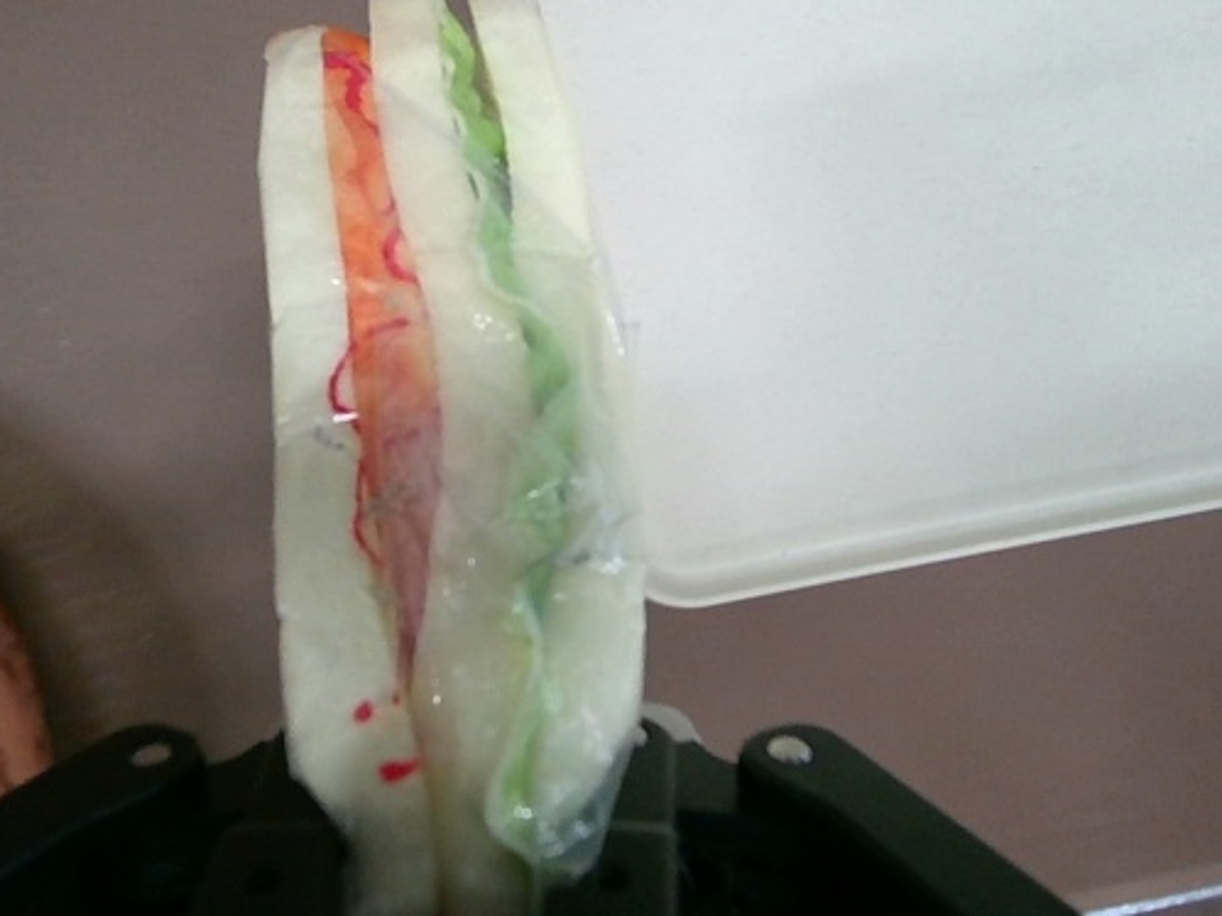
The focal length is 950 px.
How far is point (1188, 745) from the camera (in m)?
0.356
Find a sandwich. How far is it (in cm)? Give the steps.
Pixel: (446, 469)
Endpoints: (275, 463), (632, 449)
Apparent size = sqrt((632 - 275)^2 + (463 - 449)^2) = 357 px
Real size: about 4.4 cm
Depth = focal length * real size / apparent size = 950 * 4.4 / 357 = 11.7 cm
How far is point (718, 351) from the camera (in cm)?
33.8
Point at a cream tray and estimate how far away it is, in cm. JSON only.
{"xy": [956, 172], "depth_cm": 32.8}
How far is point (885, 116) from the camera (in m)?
0.326
